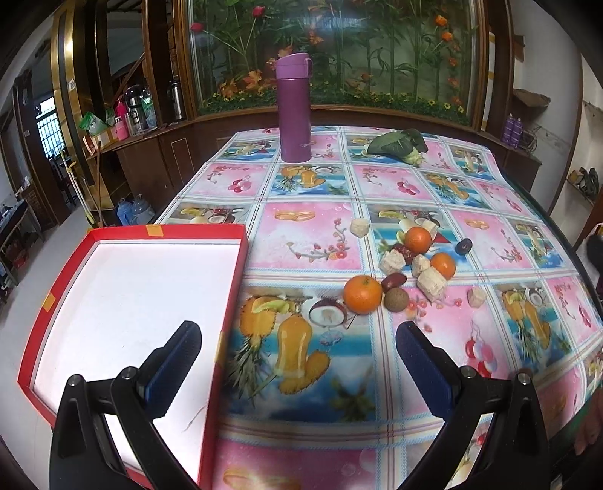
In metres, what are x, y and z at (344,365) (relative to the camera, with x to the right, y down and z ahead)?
(0.035, 0.086, 0.164)

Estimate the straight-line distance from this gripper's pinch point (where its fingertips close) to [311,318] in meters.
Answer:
0.071

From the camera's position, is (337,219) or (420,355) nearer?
(420,355)

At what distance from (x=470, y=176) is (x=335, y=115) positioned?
906 millimetres

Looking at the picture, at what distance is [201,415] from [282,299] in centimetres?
12.7

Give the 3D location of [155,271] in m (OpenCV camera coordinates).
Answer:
(-0.162, 0.018, 0.227)

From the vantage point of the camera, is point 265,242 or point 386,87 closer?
point 265,242

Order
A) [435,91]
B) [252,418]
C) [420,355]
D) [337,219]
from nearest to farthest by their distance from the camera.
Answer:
[420,355] → [252,418] → [337,219] → [435,91]

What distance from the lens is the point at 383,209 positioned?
0.309 meters

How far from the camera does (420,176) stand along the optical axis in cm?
39.9

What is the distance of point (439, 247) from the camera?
0.254 metres

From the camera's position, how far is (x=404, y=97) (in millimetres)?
1023

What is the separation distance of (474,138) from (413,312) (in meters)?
1.474

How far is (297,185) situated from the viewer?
1.205 feet

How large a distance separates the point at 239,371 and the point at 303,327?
2.58 inches

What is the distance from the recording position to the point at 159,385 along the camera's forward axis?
63 millimetres

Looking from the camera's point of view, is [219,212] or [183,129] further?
[183,129]

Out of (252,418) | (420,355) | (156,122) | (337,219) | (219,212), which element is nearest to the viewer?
(420,355)

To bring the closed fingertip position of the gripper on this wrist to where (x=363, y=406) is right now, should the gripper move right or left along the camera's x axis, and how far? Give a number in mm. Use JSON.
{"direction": "right", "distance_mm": 47}

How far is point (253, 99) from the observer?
1.093 m

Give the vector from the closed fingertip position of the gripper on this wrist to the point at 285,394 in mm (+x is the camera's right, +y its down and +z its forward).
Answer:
(-10, 68, 19)

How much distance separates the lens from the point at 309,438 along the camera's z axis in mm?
124

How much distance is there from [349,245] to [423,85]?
1.386 metres

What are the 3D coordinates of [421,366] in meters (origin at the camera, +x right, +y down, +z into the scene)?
(0.050, 0.046, 0.077)

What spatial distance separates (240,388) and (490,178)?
673mm

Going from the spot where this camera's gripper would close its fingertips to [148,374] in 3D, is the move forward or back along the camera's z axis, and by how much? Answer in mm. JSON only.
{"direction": "back", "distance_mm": 69}

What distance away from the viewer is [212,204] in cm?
33.6
